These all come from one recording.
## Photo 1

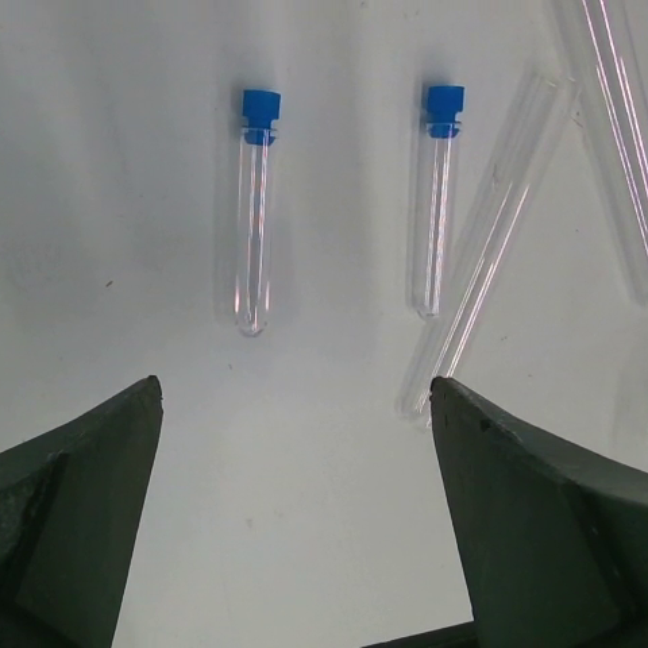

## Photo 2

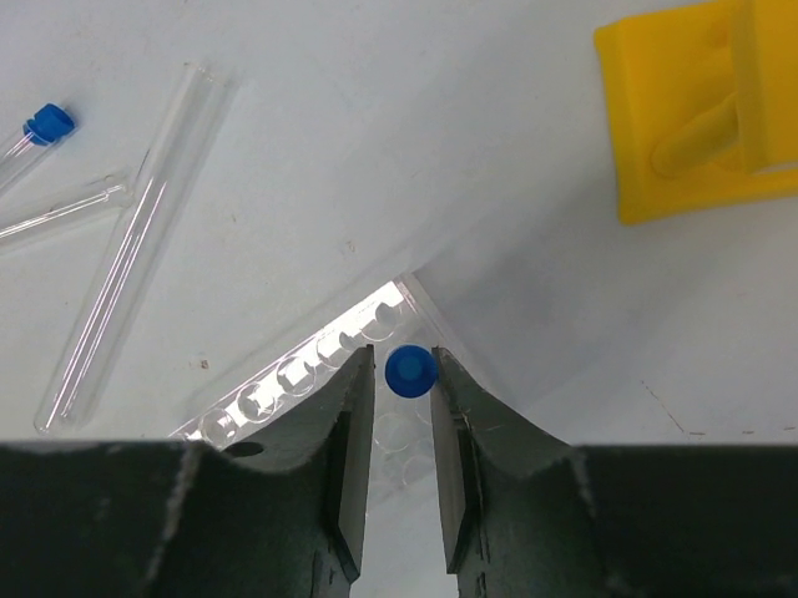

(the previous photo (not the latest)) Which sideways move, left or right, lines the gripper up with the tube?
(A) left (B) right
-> B
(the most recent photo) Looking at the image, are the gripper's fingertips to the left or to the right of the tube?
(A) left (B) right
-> B
